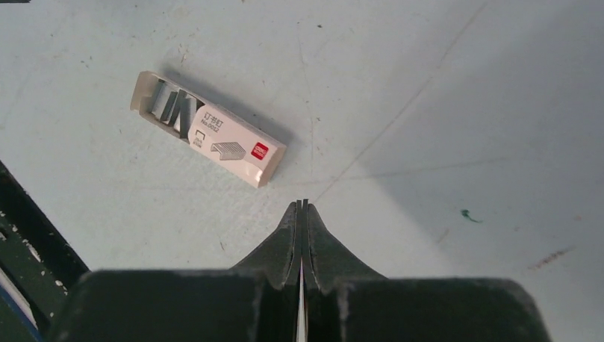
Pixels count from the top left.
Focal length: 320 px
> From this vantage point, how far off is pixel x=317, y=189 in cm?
20.2 centimetres
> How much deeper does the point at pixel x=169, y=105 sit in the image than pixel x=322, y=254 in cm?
12.4 centimetres
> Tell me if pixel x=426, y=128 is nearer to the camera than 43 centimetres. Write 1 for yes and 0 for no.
1
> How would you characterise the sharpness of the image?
Slightly soft.
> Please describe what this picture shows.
A small, pale cardboard box with a red mark lies partly open on a scuffed, light-coloured surface, showing grey strips inside, with a dark gripper at the bottom of the view.
